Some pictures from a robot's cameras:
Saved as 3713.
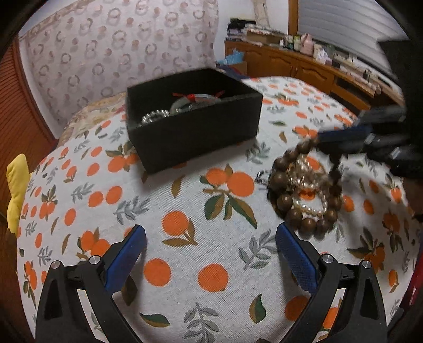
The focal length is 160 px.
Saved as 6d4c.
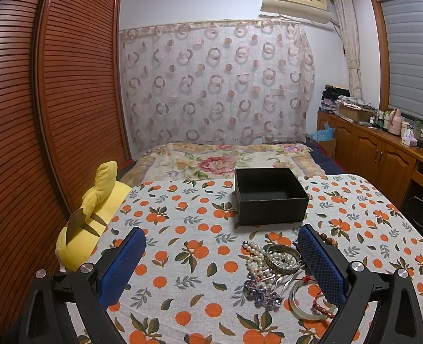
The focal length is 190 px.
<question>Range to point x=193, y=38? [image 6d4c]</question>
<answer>approximately 175.5 centimetres</answer>
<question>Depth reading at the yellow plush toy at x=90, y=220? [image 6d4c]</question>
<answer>approximately 48.8 centimetres</answer>
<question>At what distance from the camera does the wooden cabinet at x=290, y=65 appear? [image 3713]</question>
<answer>approximately 108.2 centimetres</answer>
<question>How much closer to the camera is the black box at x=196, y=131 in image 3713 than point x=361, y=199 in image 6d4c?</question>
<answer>22.3 centimetres</answer>
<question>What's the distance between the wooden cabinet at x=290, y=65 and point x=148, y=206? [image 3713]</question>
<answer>approximately 162.3 centimetres</answer>
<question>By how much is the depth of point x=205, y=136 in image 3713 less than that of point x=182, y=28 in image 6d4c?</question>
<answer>154.4 centimetres</answer>
